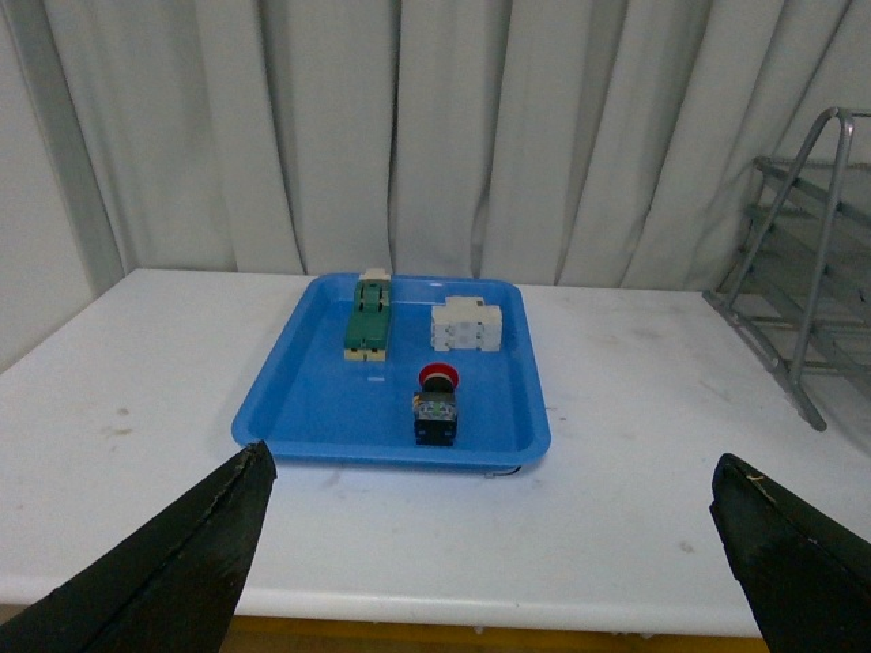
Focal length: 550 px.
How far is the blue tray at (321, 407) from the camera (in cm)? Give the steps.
Actual size ≈ 26.3 cm
Edge pixels: (264, 363), (538, 378)
Apparent size = √((538 − 264)² + (378 − 363)²) = 274 px
Depth = focal length × actual size / apparent size = 550 × 26.3 / 274 = 52.8 cm
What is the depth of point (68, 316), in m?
0.647
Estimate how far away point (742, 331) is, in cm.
65.9
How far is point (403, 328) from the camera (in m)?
0.642
